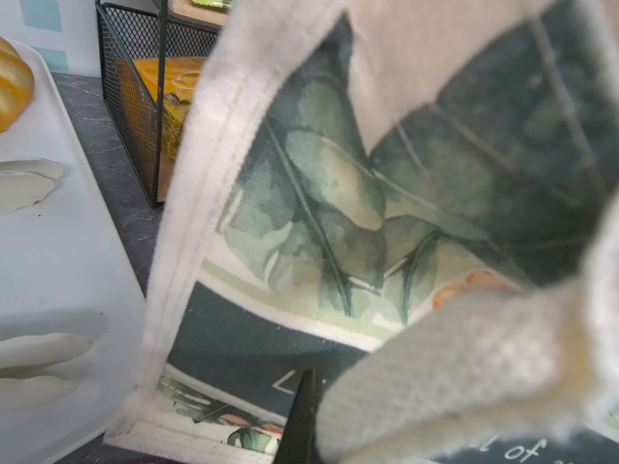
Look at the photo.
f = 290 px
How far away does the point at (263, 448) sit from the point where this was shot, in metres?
I'd say 0.162 m.

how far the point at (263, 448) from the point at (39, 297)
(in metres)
I get 0.172 m.

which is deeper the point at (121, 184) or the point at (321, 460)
It's the point at (121, 184).

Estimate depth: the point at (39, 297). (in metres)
Roughly 0.206 m.

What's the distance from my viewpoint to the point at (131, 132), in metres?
0.286 m or so.

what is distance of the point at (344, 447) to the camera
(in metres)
Estimated at 0.064 m.

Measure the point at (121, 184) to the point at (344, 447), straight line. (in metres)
I get 0.298 m.

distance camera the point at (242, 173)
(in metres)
0.068 m or so.

